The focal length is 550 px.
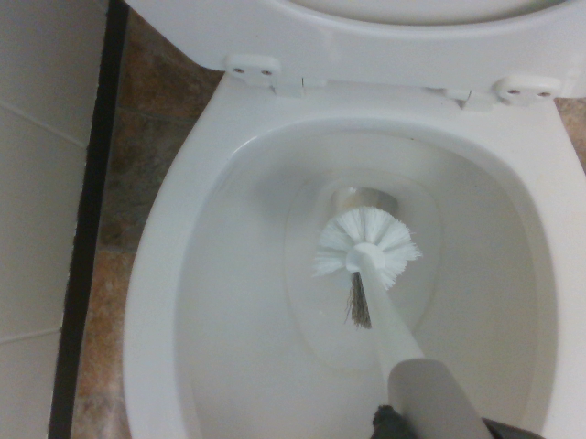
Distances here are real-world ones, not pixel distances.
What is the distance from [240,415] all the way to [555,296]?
27.3 cm

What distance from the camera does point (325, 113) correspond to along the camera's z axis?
423 mm

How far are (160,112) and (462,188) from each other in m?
0.446

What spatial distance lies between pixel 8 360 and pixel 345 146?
42.0 cm

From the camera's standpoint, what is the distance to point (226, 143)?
0.419 metres

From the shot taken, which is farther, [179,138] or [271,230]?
[179,138]

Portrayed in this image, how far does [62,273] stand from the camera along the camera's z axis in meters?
0.676

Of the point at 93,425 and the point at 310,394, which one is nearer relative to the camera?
the point at 310,394

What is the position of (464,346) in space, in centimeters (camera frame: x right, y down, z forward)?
(15.7, 11.5, 51.0)

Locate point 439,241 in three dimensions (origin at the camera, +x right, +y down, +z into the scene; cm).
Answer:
(15.2, 2.2, 57.4)

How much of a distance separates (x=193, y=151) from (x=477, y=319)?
292 mm

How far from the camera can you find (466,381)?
1.616 feet

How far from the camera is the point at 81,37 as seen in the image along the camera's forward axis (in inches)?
25.99

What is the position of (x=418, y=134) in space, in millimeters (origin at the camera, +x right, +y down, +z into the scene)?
(99, -67, 438)

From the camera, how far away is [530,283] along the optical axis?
431 millimetres

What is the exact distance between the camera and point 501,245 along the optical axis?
0.472m

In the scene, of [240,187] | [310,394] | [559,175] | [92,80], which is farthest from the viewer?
[92,80]

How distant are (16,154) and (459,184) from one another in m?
0.438

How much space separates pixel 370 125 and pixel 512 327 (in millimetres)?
199

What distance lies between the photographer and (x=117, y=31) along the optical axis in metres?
0.728

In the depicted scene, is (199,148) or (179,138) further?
(179,138)

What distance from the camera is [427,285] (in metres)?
0.577

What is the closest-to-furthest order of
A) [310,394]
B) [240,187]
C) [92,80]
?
[240,187] → [310,394] → [92,80]
